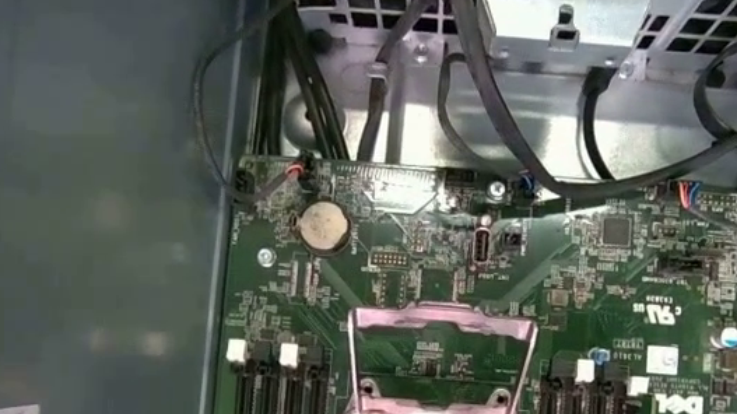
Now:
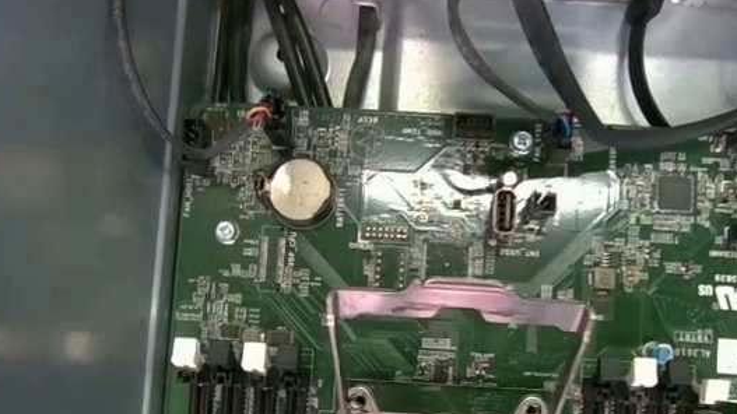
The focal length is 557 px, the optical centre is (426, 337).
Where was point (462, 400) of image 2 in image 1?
[446, 390]
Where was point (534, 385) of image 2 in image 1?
[503, 379]
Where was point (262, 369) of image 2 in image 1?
[294, 364]
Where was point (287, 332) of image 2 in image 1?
[312, 335]
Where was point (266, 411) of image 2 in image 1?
[295, 397]
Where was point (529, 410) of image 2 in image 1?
[498, 399]
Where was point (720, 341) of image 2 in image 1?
[649, 348]
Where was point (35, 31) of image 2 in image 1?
[152, 128]
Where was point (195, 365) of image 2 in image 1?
[243, 360]
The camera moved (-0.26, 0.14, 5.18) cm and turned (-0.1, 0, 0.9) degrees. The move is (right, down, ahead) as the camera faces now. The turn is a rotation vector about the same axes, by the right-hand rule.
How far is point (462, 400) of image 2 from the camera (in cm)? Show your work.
Same point in image 1: (446, 390)
Lens distortion: small
Without the rotation = (446, 390) rotated by (0.1, 0, -0.9) degrees = (447, 389)
Disparity in x = 447 - 462 = -15 px
Pixels from centre = 447 - 426 = 21 px
Depth = (focal length × move right - pixels from centre × move ahead) / disparity = (557 × (-0.26) - 21 × 5.18) / (-15) = (-144.82 - 108.78) / (-15) = -253.6 / (-15) = 16.9 cm
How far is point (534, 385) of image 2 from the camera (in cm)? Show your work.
Same point in image 1: (503, 379)
Lens distortion: small
Without the rotation = (503, 379) rotated by (0.1, 0, -0.9) degrees = (504, 377)
Disparity in x = 504 - 534 = -30 px
Pixels from centre = 504 - 426 = 78 px
Depth = (focal length × move right - pixels from centre × move ahead) / disparity = (557 × (-0.26) - 78 × 5.18) / (-30) = (-144.82 - 404.04) / (-30) = -548.86 / (-30) = 18.3 cm
